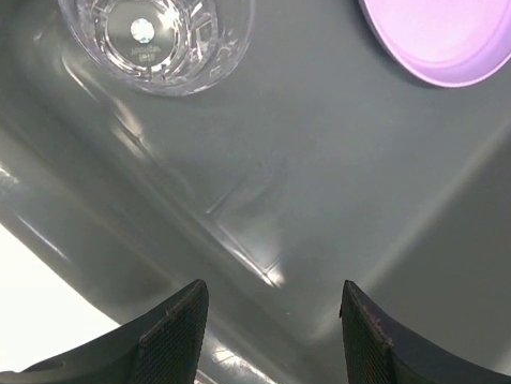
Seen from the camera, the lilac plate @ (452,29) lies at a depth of 14 in.
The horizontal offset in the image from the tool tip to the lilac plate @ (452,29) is 6 in right.
